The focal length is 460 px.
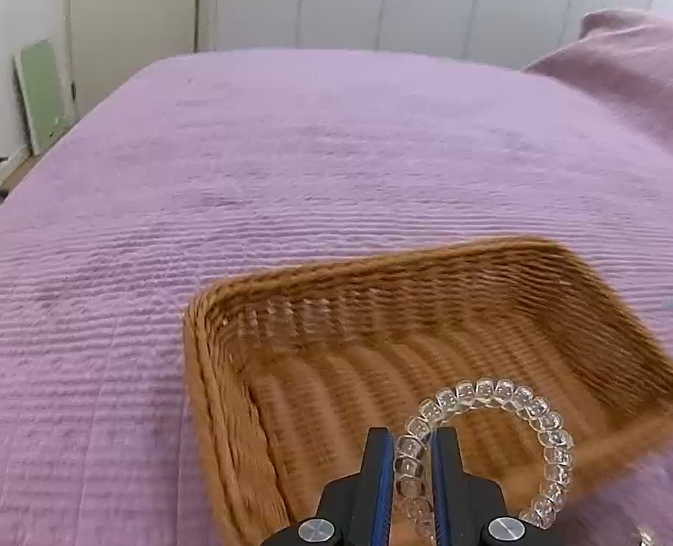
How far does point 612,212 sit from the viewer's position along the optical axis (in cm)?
54.2

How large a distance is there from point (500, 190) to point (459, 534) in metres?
0.537

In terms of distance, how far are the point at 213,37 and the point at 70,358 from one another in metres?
1.854

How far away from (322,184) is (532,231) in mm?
242

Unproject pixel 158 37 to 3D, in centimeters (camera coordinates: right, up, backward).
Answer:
(-102.8, 130.7, -215.2)

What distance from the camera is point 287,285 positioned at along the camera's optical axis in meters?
0.281

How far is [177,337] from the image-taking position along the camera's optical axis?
1.046 ft

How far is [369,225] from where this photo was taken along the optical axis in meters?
0.453

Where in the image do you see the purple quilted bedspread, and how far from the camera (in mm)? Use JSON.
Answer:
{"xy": [55, 409], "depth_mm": 262}

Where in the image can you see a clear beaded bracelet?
(520, 432)

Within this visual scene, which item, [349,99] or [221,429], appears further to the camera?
[349,99]

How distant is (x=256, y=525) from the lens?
0.540 ft

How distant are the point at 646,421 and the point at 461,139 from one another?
1.821 ft

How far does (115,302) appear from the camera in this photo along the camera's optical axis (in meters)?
0.347

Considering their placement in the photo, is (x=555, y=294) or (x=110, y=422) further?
(x=555, y=294)

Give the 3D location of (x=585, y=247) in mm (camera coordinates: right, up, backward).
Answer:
(277, 34, -458)

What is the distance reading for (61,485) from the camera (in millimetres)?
219

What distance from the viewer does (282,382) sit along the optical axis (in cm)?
28.1

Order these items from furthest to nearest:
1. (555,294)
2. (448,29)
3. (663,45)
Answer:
(448,29) → (663,45) → (555,294)
